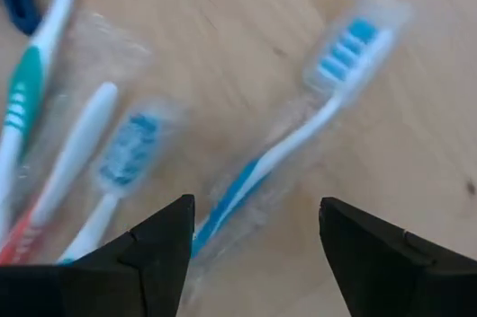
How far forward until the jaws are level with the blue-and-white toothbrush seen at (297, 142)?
22 mm
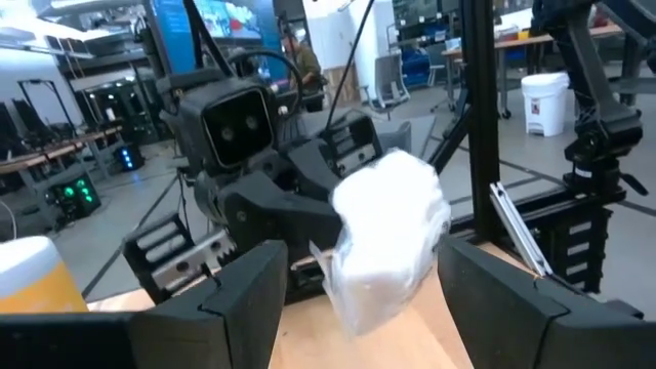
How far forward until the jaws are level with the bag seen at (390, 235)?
11 mm
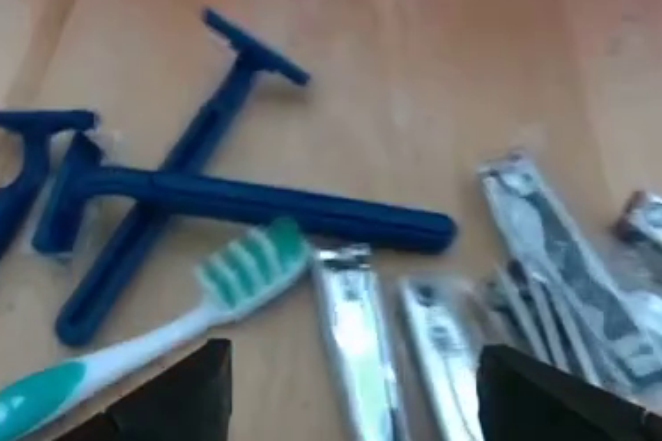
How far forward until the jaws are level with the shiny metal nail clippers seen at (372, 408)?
19 mm
